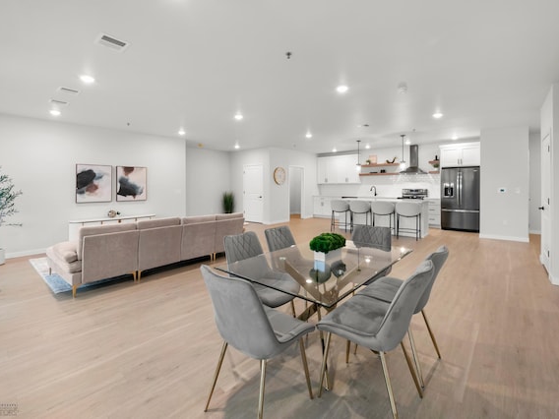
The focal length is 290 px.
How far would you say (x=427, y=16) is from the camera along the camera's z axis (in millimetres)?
2418

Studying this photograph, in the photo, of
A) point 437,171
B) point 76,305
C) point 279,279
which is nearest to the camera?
point 279,279

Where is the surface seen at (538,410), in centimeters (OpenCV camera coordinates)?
(147, 114, 167)

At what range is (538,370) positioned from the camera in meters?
2.04

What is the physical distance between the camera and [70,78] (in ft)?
12.0

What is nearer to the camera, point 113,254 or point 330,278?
point 330,278

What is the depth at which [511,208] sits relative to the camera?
6.67 m

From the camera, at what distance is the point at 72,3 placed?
7.25 ft

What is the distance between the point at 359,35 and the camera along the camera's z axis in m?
2.71

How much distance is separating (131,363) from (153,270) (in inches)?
99.6

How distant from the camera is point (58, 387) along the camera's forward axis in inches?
72.9

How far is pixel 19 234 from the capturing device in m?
5.44

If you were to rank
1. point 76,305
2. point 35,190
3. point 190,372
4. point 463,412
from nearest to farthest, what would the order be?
point 463,412 < point 190,372 < point 76,305 < point 35,190

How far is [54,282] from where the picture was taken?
3820 mm

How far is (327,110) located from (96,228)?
4076mm

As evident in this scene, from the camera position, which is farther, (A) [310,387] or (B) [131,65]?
(B) [131,65]

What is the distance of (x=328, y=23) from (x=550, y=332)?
3.31 metres

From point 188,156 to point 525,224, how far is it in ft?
29.8

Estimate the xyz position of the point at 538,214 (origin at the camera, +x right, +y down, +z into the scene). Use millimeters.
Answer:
(6784, 141, 7719)

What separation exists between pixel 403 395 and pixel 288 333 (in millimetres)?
855

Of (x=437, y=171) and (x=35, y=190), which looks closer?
(x=35, y=190)

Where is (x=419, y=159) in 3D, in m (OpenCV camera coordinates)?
(4.42, -1.57, 9.24)

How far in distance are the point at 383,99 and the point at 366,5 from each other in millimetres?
2532
